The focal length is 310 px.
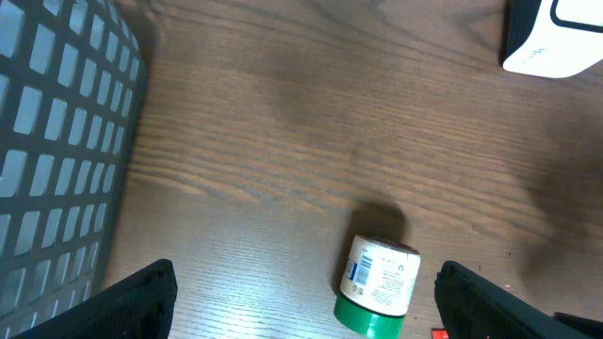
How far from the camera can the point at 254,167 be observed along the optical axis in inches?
13.35

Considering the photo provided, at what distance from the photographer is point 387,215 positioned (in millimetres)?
343

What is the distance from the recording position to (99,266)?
0.30 m

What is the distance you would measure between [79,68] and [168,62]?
0.14 meters

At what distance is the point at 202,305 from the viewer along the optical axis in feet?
1.07

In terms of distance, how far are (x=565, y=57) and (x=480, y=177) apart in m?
0.15

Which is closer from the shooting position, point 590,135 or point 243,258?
point 243,258

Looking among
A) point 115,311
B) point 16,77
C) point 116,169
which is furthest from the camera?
point 116,169

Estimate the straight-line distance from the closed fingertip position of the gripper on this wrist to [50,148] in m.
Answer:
0.19

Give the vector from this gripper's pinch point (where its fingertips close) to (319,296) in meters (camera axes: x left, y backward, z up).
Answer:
(-0.018, -0.238, -0.104)

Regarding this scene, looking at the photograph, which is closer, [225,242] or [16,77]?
[16,77]

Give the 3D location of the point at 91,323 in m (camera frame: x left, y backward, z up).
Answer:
(0.042, -0.060, -0.031)

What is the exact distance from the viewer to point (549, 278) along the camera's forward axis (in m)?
0.35

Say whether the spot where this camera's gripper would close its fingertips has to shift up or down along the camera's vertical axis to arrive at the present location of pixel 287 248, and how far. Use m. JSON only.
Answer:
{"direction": "down", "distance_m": 0.052}

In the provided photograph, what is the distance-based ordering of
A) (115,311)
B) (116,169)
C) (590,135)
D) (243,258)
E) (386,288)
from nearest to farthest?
(115,311) → (386,288) → (116,169) → (243,258) → (590,135)

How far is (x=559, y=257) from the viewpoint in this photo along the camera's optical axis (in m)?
0.35

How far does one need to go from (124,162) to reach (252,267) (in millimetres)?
176

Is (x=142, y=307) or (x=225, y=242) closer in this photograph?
(x=142, y=307)

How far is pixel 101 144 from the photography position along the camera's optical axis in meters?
0.25

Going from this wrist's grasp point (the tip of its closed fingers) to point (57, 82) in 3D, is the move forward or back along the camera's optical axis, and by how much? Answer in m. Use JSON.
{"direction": "forward", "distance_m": 0.093}

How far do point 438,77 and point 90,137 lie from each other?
356mm

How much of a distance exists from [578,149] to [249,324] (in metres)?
0.43

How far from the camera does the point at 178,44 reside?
34.5 centimetres

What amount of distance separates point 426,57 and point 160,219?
35.3cm

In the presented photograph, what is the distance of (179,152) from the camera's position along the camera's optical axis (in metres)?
0.34

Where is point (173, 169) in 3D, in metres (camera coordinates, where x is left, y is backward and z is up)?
(0.142, -0.334, 0.001)

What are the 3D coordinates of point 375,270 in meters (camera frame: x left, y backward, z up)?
(-0.064, -0.274, -0.090)
